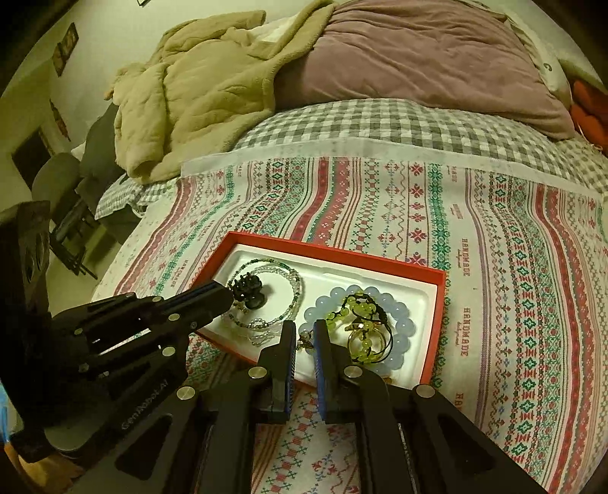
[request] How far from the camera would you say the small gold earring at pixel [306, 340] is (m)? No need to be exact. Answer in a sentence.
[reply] That's 0.14 meters.
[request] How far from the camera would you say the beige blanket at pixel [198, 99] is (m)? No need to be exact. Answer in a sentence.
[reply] That's 0.47 meters.
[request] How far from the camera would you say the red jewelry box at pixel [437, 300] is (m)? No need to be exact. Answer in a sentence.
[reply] That's 0.13 meters.
